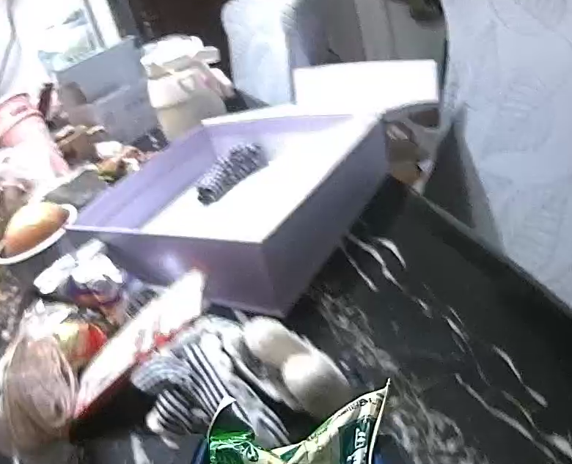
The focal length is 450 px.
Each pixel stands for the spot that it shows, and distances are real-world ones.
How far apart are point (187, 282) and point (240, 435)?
0.551 feet

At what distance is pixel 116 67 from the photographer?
80.8cm

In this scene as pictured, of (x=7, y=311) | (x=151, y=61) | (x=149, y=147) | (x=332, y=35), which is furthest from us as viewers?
(x=332, y=35)

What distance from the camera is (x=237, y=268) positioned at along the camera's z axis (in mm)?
286

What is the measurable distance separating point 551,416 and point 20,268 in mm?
436

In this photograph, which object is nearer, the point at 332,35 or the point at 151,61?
the point at 151,61

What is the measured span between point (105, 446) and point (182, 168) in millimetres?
334

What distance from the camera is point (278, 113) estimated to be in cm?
47.8

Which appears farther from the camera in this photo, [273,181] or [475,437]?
[273,181]

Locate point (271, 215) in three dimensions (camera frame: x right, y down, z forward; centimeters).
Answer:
(-1.3, -1.5, 40.4)

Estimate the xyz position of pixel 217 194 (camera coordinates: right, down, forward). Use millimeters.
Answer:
(-69, -39, 457)

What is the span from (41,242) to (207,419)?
27.8 cm

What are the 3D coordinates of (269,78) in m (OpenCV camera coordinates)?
(-0.032, -0.302, 0.844)

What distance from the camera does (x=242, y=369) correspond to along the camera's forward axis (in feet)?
0.624

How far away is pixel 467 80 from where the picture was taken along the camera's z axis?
585 millimetres

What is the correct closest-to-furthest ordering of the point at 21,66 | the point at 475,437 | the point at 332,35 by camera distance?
1. the point at 475,437
2. the point at 21,66
3. the point at 332,35

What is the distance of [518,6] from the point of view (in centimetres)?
49.4

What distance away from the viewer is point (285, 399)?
0.189m

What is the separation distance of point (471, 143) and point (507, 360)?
1.451 feet

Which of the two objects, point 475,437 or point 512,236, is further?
point 512,236

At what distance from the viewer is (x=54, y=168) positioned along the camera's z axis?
595mm

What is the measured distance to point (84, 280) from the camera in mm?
298

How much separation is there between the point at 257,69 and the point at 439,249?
705mm
